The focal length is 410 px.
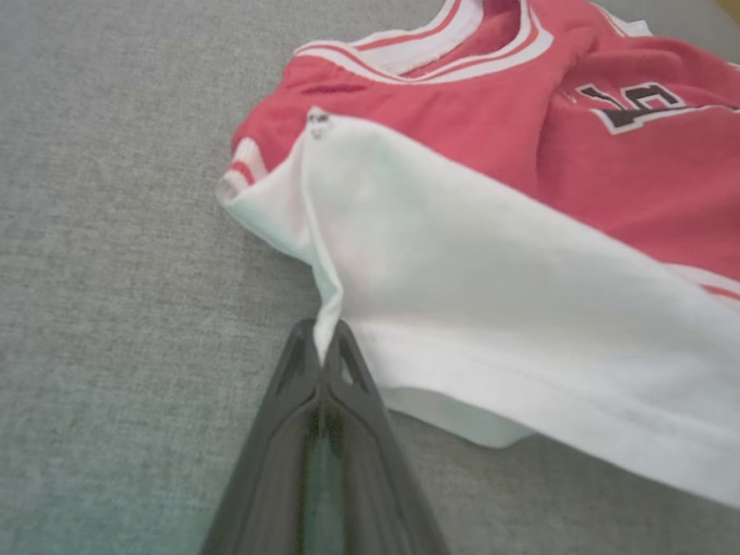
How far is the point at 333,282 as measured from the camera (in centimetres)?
9.3

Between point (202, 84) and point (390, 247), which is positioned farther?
point (202, 84)

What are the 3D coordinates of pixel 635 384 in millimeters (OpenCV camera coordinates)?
(60, 25, 98)

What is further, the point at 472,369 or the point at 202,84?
the point at 202,84

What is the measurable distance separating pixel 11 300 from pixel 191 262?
4.1cm

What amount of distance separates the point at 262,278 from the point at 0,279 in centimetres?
6.1

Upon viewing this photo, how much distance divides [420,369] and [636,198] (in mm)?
96

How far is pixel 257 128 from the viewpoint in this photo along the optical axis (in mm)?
101

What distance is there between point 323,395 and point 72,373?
0.181 feet

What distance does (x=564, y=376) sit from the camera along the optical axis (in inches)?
3.85

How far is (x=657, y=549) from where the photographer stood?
0.104m

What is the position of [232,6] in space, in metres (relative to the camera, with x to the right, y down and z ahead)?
(-0.058, -0.116, 0.171)

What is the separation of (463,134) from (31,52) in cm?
14.5

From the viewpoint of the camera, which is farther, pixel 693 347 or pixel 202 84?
pixel 202 84

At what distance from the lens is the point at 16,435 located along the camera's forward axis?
2.78 inches

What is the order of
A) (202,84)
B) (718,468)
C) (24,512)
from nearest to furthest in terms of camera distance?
(24,512) → (718,468) → (202,84)

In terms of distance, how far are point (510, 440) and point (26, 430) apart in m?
0.106

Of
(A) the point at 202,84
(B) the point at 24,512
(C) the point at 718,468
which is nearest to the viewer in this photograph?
(B) the point at 24,512

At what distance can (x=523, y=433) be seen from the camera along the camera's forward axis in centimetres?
9.8

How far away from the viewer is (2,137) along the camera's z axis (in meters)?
0.102

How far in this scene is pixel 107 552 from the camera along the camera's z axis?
0.221ft

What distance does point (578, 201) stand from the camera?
0.454ft

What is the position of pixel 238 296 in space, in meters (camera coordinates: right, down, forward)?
(-0.033, 0.005, 0.100)
